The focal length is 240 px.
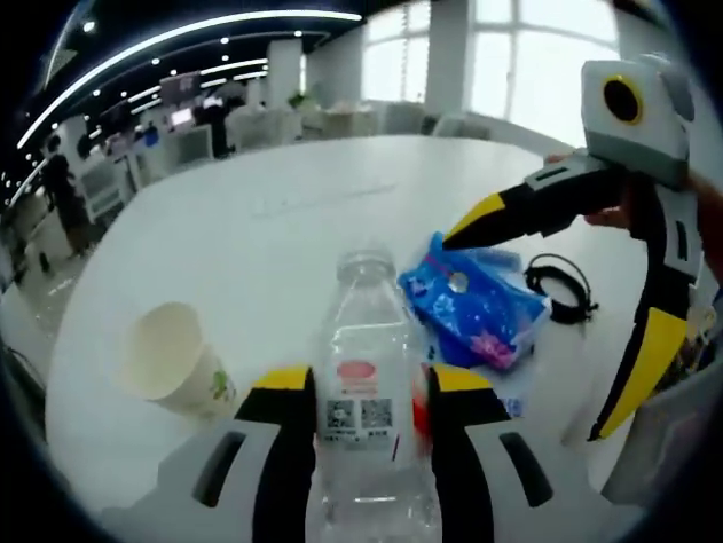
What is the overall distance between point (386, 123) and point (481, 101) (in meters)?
1.14

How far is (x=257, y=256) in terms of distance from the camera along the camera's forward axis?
0.30 meters

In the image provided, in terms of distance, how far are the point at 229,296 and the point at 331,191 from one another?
0.974ft

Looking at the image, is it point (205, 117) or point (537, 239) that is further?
point (205, 117)

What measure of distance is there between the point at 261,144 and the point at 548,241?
2.14 meters

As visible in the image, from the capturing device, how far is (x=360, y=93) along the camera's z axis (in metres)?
3.56

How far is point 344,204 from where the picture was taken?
1.363 feet

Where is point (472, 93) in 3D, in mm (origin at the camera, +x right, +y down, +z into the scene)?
(1232, -1990, 1970)

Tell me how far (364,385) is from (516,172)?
93.8 centimetres

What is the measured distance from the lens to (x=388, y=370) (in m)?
0.09

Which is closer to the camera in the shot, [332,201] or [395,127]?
[332,201]

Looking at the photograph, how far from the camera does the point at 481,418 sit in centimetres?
6.0

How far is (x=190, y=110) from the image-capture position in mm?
1900

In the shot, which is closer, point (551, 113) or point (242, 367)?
point (242, 367)

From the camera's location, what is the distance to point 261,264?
11.31 inches

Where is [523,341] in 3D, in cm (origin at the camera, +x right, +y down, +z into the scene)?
(12.7, 5.7, 15.6)

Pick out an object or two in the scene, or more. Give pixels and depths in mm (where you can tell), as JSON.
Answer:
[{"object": "round white table", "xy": [280, 213], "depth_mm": 391}, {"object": "clear plastic water bottle", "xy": [364, 385]}, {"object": "coiled black cable", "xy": [557, 288]}, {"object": "white paper cup", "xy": [171, 361], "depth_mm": 101}, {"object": "blue plastic packet", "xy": [480, 304], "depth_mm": 188}]

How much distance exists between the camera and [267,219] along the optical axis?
0.38 metres
